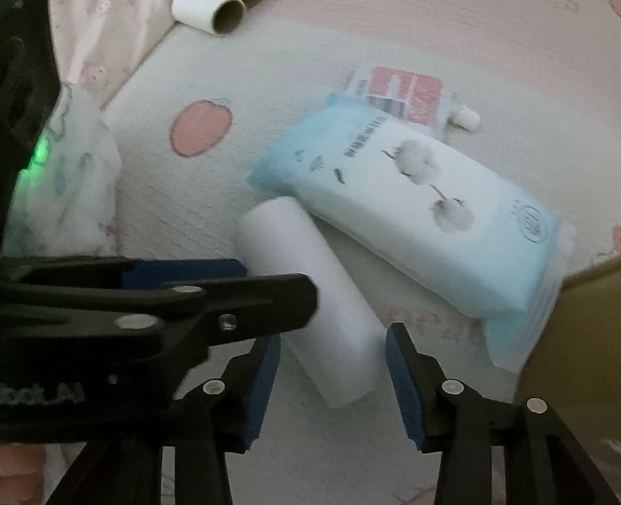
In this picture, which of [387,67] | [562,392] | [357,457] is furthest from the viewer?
[387,67]

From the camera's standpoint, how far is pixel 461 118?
0.179m

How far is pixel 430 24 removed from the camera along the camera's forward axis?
0.206 meters

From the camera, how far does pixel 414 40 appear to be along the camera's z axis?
0.204 m

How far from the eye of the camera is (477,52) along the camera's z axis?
19.5cm

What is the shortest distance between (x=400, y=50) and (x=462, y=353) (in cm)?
24.3

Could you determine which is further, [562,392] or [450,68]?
[450,68]

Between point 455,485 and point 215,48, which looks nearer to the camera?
point 455,485

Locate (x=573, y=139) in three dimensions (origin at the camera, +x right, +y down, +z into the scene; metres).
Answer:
(0.234, -0.101, 0.170)

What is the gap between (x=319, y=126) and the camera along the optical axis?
161mm

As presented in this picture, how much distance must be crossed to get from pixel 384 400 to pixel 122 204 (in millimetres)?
238

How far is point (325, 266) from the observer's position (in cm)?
13.1

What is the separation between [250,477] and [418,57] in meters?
0.351

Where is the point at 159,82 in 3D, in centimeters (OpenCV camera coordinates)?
(-15.6, -16.8, 23.3)

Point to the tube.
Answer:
(402, 94)

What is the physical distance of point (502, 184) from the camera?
0.135m

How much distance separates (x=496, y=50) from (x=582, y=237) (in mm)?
193

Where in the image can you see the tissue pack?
[405,207]

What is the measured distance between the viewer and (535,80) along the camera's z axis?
0.183 metres
